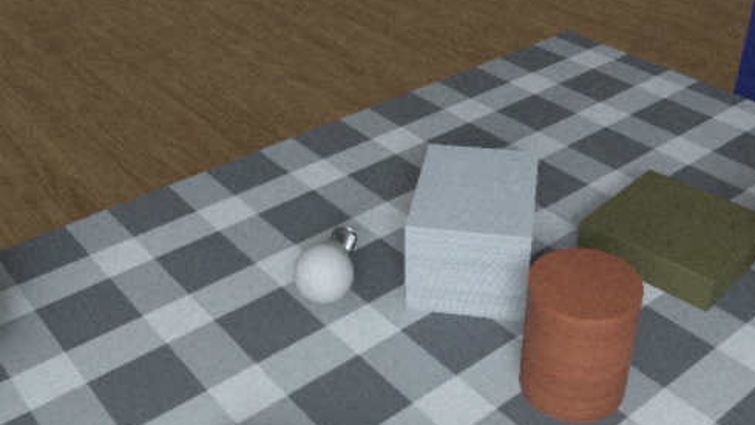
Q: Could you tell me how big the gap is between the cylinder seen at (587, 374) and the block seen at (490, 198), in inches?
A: 0.7
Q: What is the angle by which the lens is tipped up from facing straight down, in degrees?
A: 56
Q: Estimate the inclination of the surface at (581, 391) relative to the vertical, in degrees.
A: 0
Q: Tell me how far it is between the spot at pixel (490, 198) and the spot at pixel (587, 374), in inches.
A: 3.4
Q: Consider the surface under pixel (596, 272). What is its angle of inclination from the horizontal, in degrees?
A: 0
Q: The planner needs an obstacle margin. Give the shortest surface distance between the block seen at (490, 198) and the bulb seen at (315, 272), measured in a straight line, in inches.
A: 0.9
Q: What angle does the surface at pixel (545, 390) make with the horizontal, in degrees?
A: 90
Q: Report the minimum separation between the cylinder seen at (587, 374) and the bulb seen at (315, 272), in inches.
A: 3.0
